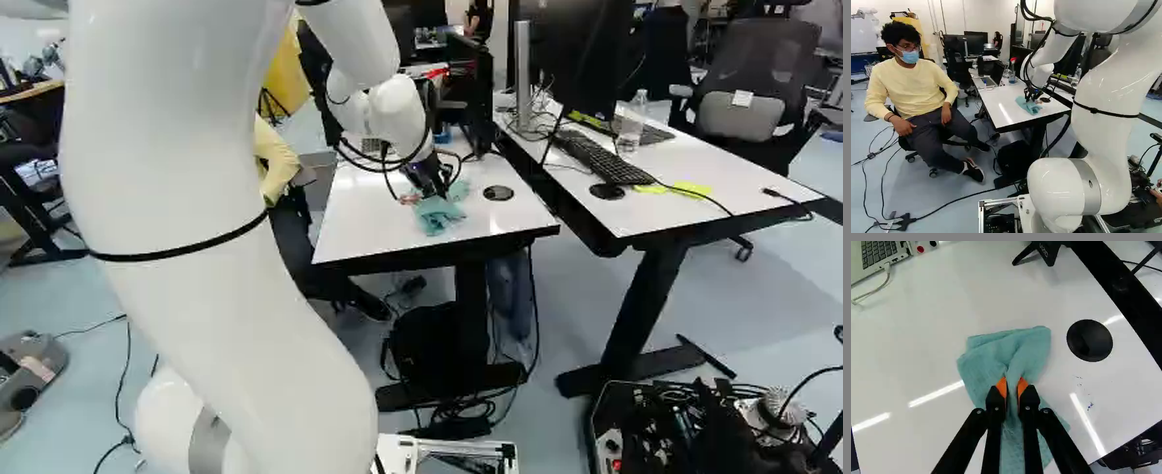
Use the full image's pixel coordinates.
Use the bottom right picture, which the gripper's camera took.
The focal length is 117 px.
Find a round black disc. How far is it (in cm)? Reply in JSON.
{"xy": [1090, 340], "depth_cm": 22.6}
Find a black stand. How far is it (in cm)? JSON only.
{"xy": [1043, 251], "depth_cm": 21.3}
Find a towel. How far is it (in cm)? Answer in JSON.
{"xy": [1031, 350], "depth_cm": 19.6}
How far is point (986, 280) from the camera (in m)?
0.266
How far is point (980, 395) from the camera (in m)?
0.193
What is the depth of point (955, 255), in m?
0.286
